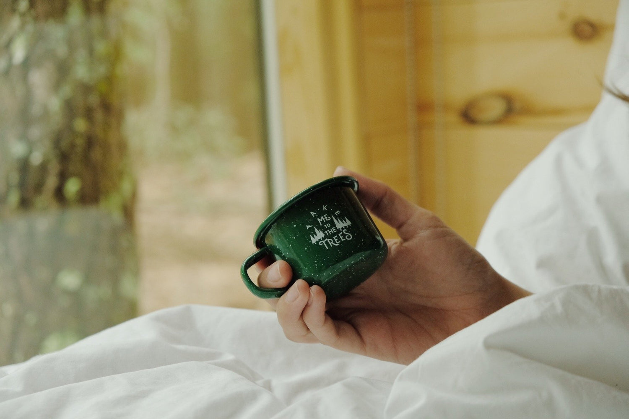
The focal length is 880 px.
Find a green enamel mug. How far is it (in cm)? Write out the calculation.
Pixel: (320, 240)
Endpoints: (243, 262), (373, 223)
Size in the image = sqrt((373 - 243)**2 + (262 - 223)**2) = 136 px
Real size ~ 8.6 cm
Distance from the camera = focal length * real size / size in the image = 880 * 8.6 / 136 = 55.6 cm
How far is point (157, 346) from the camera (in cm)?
55.8
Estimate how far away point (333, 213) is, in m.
0.553
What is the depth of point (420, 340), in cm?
61.1
